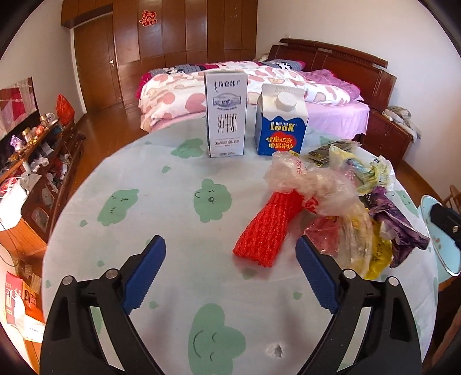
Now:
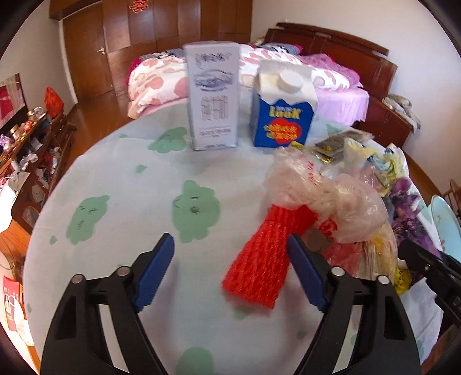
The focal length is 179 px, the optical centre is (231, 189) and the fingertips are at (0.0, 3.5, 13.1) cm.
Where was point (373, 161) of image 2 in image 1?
[354, 164]
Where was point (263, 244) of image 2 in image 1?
[264, 217]
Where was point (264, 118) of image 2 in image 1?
[265, 131]
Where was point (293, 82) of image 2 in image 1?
[288, 102]
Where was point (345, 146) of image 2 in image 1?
[329, 151]
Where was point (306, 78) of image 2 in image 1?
[299, 98]
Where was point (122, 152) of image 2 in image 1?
[148, 155]
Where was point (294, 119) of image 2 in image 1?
[289, 132]
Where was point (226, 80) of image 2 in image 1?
[236, 101]
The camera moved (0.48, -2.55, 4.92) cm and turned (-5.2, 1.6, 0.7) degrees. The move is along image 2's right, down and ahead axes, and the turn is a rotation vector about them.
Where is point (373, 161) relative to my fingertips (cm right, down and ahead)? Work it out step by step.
In image 1: (354, 164)
Lens distortion: too large to triangulate
Depth by eye ≈ 15.7 cm
Right of the camera ≈ 16.7 cm
Down from the camera ≈ -3.3 cm
Offset = (right, down, depth) - fingertips = (16.7, -3.3, 15.7) - (0.0, 3.5, 13.1) = (16.7, -6.8, 2.6) cm
Between the fingers? no
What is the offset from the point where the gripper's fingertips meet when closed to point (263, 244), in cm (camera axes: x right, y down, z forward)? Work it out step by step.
In image 1: (264, 217)
Lens distortion: small
With the camera's turn undone = (264, 217) rotated by (5.2, -1.6, -0.7) degrees = (259, 200)
Shift in y = 200 - 244 = -44 px
Pixels from centre = 200 - 189 = 11 px
Depth = (focal length × move down - pixels from centre × move ahead) / shift = (179 × (-2.55) - 11 × 4.92) / (-44) = (-456.45 - 54.12) / (-44) = -510.57 / (-44) = 11.6 cm
Right of the camera ≈ 2.2 cm
Down from the camera ≈ 3.7 cm
Offset = (right, down, depth) - fingertips = (2.2, 3.7, 11.6) - (0.0, 3.5, 13.1) = (2.2, 0.2, -1.5) cm
Between the fingers? maybe
